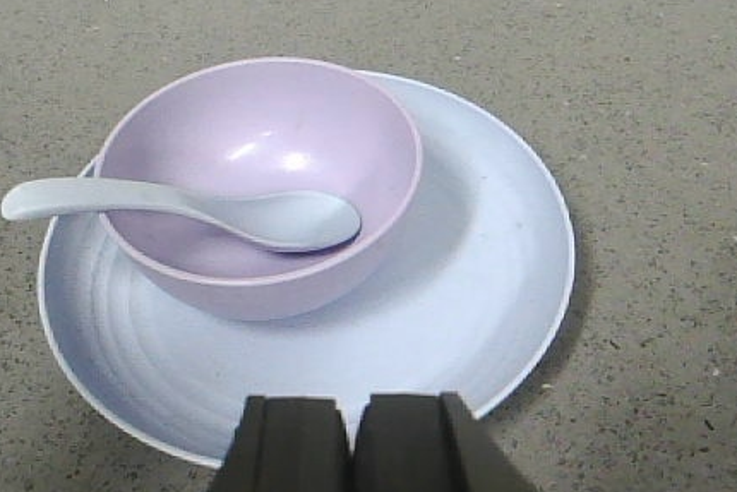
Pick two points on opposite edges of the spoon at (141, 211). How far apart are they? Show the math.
Real span ≈ 14.8 cm
Opposite edges: (2, 203), (360, 225)
Apparent span = √((360 − 2)² + (225 − 203)²) = 359 px
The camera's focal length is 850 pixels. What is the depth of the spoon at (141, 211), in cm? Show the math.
Distance = focal length × real span ÷ apparent span = 850 × 14.8 ÷ 359 = 35.0 cm
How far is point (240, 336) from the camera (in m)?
0.35
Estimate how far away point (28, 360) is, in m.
0.35
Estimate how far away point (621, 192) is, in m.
0.41
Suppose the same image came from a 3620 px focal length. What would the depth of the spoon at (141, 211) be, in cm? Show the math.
Distance = focal length × real span ÷ apparent span = 3620 × 14.8 ÷ 359 = 149.2 cm
